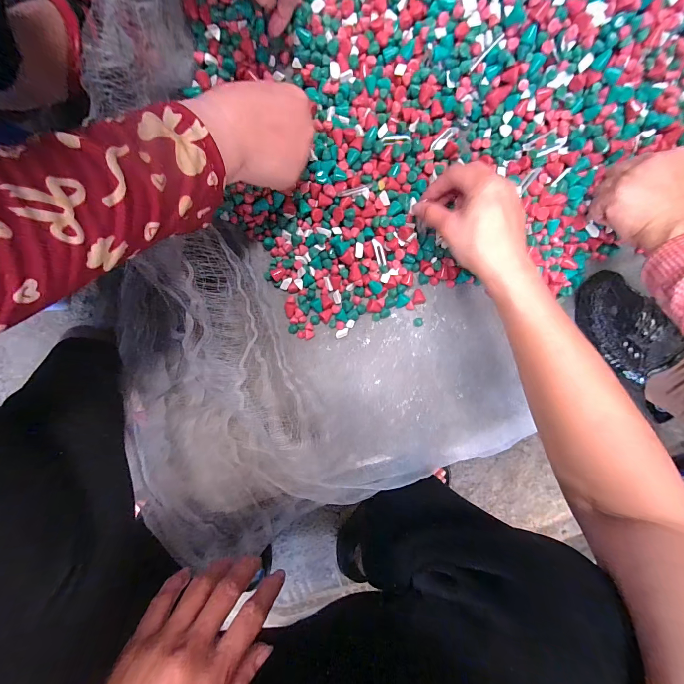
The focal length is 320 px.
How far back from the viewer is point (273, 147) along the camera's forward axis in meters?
0.261

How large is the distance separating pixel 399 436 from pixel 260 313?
0.210m

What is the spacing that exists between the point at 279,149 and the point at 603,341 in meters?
0.401

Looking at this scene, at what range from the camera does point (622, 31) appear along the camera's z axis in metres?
0.299

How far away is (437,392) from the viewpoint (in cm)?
36.3

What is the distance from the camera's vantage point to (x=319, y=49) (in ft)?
1.095

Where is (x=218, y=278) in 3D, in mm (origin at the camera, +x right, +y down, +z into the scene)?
(-106, -55, 273)

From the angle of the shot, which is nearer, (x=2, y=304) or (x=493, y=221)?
(x=2, y=304)

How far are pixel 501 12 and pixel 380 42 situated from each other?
117 mm

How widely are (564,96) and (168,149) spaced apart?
0.393 meters

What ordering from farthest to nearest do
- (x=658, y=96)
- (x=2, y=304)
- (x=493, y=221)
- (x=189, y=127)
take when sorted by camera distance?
(x=658, y=96) → (x=493, y=221) → (x=189, y=127) → (x=2, y=304)

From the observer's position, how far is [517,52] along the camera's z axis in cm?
31.9

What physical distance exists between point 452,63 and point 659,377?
40.8 cm

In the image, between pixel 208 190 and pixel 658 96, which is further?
pixel 658 96

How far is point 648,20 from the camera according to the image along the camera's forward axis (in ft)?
0.984

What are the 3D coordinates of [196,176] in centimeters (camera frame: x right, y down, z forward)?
(-9.7, -11.0, 21.3)

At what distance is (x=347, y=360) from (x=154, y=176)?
9.97 inches

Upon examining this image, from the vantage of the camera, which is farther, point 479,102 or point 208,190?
point 479,102

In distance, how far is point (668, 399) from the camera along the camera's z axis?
0.365m

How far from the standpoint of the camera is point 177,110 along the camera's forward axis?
8.05 inches

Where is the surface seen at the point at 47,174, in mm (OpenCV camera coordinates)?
(-144, -82, 156)

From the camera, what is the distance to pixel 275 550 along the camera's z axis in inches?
21.31

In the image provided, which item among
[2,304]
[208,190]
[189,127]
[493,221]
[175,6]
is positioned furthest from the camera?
[175,6]
